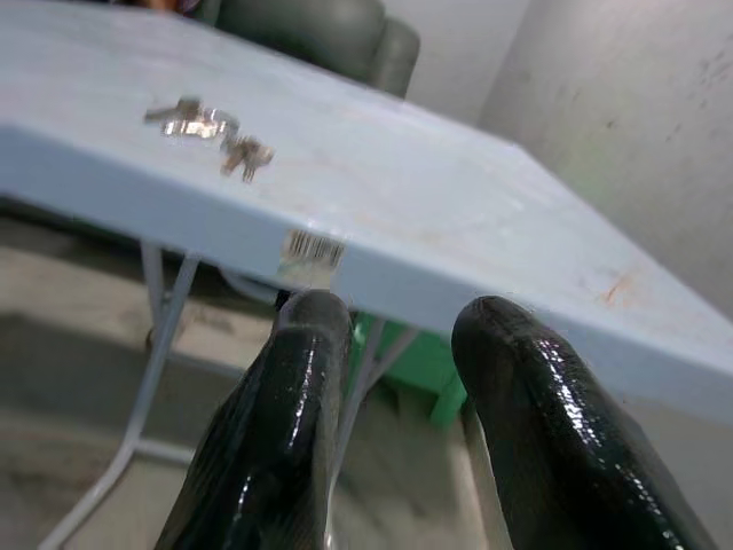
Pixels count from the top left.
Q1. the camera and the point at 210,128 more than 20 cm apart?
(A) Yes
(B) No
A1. A

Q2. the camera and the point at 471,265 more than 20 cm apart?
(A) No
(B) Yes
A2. B

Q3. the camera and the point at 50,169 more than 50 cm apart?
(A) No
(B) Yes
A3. A

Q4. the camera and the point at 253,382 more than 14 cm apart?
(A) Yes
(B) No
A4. B

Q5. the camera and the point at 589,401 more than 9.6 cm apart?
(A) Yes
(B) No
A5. B

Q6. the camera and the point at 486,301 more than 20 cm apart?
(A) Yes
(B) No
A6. B

